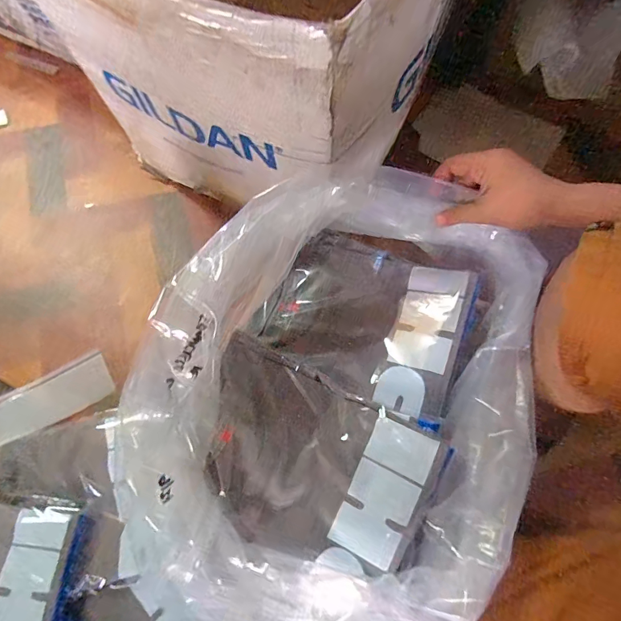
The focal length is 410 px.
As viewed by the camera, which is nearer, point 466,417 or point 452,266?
point 466,417

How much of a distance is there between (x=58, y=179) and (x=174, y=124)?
0.353 meters

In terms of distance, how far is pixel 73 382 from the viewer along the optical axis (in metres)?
0.656

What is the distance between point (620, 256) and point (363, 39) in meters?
0.276

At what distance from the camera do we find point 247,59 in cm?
38.3

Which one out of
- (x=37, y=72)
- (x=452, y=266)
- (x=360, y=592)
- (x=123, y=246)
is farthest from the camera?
(x=37, y=72)

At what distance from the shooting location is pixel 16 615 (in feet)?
1.676

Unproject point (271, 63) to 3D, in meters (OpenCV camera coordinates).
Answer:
(-0.035, -0.227, 0.379)

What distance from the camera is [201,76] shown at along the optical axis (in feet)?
1.421

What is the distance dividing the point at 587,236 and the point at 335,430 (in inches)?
13.24

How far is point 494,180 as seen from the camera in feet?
1.338

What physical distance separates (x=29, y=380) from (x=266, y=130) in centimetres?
54.7

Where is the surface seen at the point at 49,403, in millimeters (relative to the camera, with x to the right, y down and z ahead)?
(-407, 145, 642)

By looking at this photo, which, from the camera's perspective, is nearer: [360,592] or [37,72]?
[360,592]

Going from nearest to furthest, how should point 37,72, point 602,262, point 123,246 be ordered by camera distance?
point 602,262 → point 123,246 → point 37,72

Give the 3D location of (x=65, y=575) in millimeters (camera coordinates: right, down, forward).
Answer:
(-319, 345, 535)

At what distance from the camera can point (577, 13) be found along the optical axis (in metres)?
0.679

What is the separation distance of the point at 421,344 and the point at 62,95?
845mm

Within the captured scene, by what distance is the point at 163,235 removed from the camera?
73.5 centimetres

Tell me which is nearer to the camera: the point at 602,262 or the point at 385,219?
the point at 602,262

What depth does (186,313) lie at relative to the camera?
436mm

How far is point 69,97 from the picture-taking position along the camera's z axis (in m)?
0.819

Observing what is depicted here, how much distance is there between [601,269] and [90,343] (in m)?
0.700
